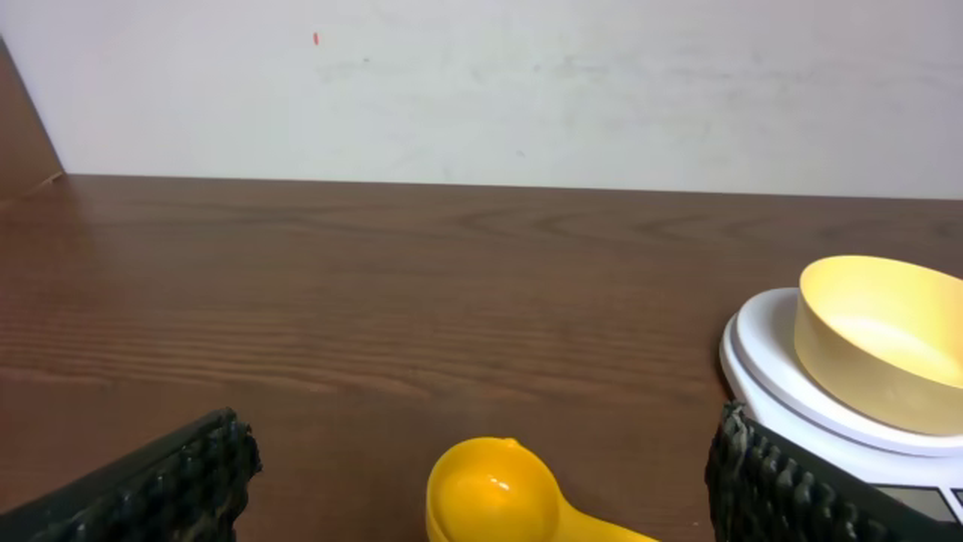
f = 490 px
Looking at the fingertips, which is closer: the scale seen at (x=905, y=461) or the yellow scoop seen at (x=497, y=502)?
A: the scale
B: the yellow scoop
B: the yellow scoop
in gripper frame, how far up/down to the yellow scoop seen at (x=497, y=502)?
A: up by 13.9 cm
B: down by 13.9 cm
B: down by 13.9 cm
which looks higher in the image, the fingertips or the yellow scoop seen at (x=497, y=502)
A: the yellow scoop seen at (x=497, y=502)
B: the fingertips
B: the fingertips
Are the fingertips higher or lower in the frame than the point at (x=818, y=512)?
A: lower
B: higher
B: higher
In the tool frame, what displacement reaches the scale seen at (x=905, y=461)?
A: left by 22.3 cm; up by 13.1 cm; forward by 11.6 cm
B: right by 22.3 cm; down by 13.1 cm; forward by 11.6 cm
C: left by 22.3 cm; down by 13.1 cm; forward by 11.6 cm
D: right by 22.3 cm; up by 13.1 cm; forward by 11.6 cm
B: right by 22.3 cm; down by 13.1 cm; forward by 11.6 cm
